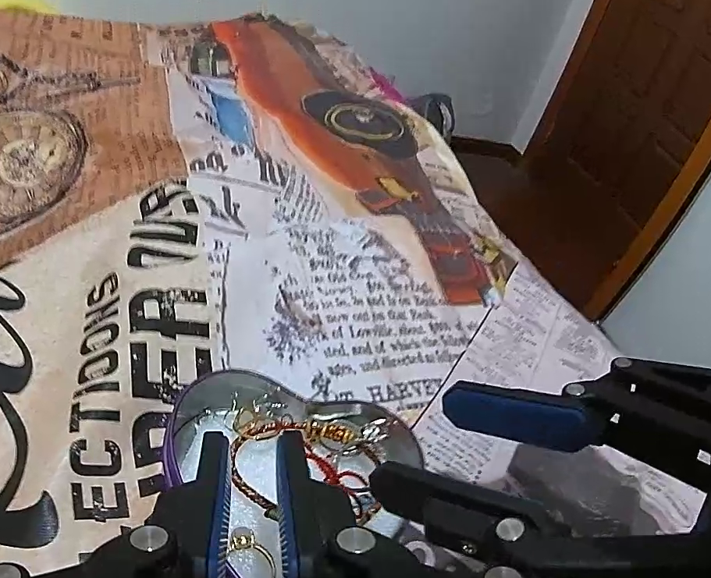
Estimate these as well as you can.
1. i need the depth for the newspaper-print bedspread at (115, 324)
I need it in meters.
Looks like 0.208 meters.
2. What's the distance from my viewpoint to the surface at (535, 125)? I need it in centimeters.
It's roughly 205.1 centimeters from the lens.
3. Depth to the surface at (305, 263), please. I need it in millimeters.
Estimated at 288 millimeters.
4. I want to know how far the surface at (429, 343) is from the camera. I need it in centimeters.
Roughly 27.8 centimeters.
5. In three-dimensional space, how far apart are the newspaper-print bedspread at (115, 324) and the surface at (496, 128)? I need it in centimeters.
About 218.9 centimeters.
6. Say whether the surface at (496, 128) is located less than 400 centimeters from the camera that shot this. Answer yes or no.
yes
